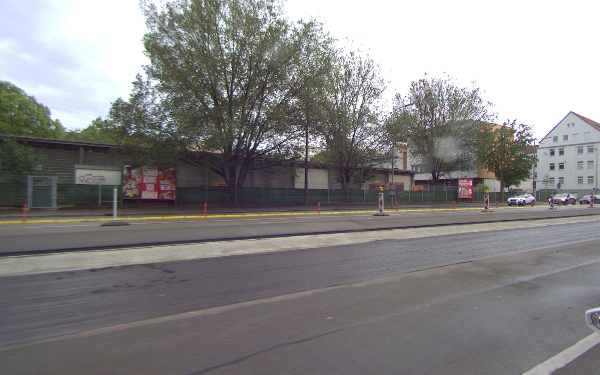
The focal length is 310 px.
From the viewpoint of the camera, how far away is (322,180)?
4524 centimetres

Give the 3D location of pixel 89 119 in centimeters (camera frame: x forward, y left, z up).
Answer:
(5477, 3783, 1200)

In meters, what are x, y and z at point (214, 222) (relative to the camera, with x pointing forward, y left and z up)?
(11.60, 3.29, -1.17)

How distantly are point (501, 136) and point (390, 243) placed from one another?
55.4 metres

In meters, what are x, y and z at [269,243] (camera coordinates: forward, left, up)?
(8.35, 0.89, -1.41)

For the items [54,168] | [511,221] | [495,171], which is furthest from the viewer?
[495,171]

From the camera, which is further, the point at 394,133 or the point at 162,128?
the point at 394,133

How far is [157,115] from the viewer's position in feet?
71.1

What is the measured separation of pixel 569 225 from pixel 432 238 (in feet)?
30.6

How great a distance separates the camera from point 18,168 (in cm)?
2071

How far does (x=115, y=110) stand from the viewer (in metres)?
20.0

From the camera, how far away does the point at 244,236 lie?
9.13 metres

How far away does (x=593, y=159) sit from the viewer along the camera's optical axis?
7670 cm

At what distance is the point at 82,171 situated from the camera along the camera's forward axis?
21.8 m

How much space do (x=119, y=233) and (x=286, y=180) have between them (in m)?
33.8

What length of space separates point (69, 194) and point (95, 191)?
151 centimetres

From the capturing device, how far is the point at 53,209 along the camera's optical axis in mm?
19481

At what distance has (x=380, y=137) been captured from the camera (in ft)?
104

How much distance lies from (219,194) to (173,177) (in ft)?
13.3

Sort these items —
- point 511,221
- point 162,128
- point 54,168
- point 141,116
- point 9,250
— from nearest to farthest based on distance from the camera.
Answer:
point 9,250
point 511,221
point 141,116
point 162,128
point 54,168

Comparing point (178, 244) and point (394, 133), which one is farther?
point (394, 133)

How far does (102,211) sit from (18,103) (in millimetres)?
53366

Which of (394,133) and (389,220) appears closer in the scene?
(389,220)
